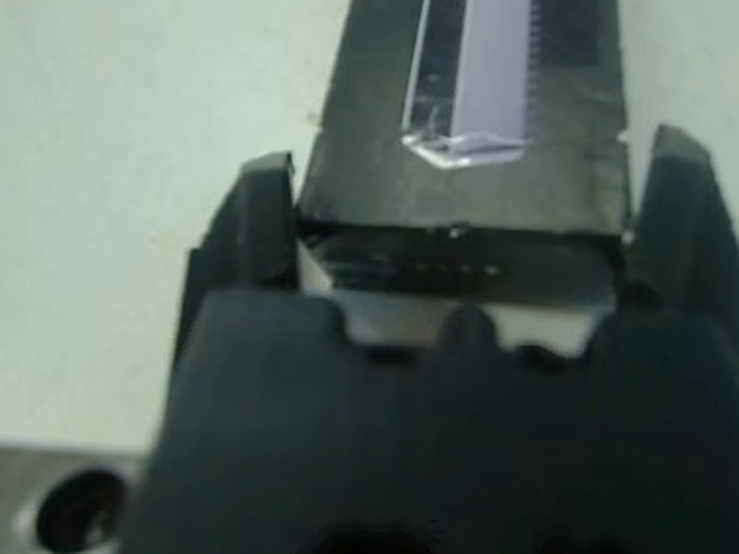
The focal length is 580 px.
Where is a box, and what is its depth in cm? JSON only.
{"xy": [468, 171], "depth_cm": 9.3}
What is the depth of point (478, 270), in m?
0.096
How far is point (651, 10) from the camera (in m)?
0.155
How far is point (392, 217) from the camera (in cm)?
9.0
